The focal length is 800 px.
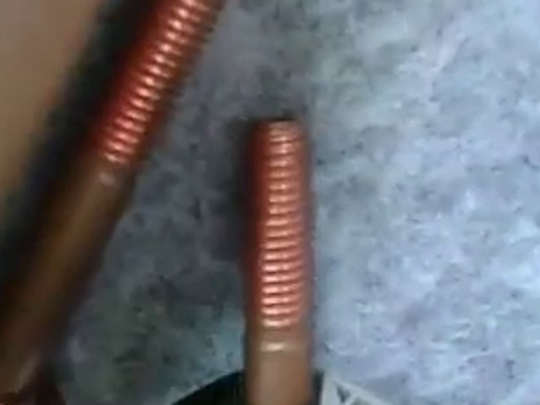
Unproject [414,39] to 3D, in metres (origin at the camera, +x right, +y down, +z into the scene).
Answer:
(0.017, -0.019, 0.096)

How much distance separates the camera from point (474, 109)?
98 mm

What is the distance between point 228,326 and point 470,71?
1.85 inches

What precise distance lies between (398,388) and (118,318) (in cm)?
4.1

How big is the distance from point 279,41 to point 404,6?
15mm

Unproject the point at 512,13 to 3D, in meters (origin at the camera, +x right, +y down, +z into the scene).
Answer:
(0.028, -0.022, 0.094)

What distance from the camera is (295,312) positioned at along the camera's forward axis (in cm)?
9.7

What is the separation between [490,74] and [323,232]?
0.028 meters

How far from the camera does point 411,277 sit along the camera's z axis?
0.349 feet

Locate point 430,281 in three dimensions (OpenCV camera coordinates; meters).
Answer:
(0.022, 0.011, 0.106)

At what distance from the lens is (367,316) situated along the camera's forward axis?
10.9 centimetres

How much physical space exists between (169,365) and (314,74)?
0.046 m

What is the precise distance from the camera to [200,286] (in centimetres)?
10.9

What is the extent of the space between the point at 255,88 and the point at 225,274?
26mm

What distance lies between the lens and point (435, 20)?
0.311 ft

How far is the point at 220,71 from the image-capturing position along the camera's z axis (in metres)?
0.098

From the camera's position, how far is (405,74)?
3.82 inches

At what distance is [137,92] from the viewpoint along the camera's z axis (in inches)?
3.62
